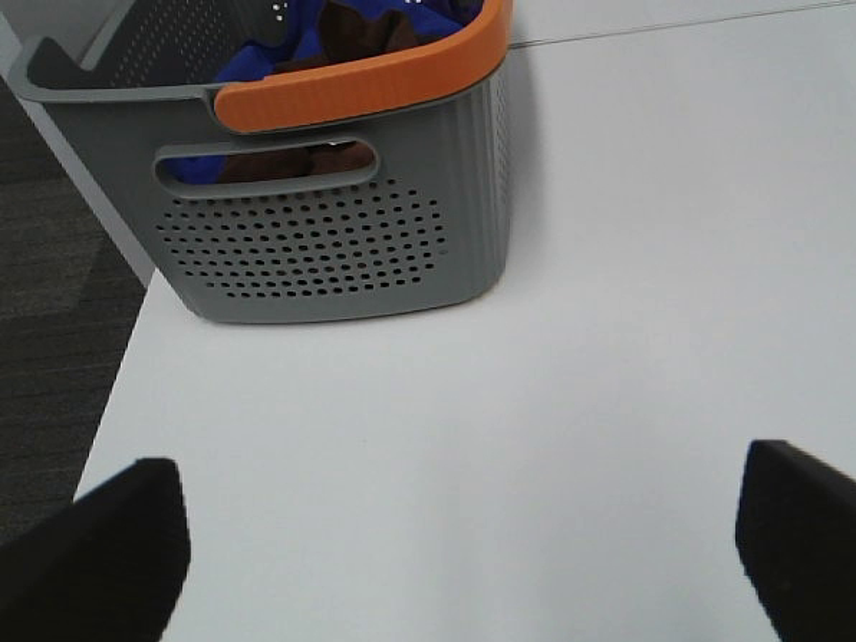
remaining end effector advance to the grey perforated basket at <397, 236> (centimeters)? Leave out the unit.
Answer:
30.8
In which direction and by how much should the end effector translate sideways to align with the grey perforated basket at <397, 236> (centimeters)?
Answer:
3.1 to the left
